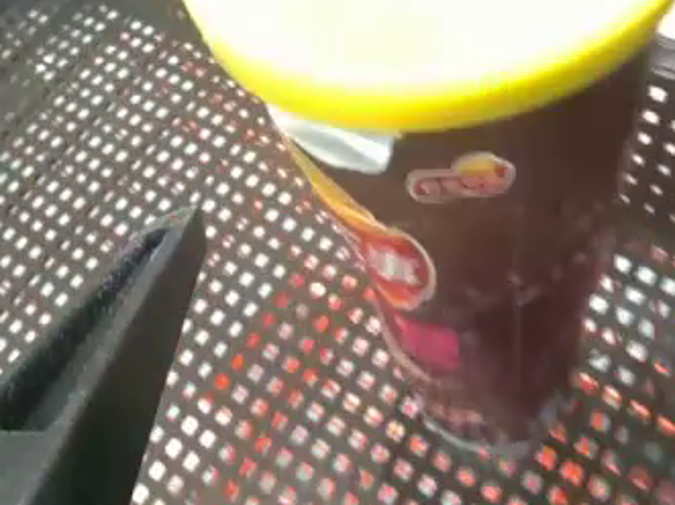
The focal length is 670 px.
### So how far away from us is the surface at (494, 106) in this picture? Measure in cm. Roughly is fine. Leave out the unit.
9

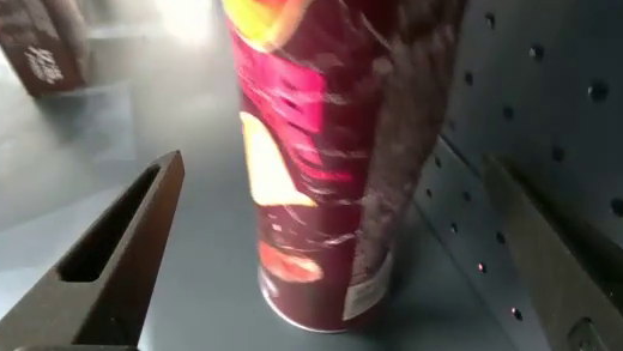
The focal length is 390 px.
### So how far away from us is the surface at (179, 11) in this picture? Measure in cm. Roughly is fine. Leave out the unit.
42

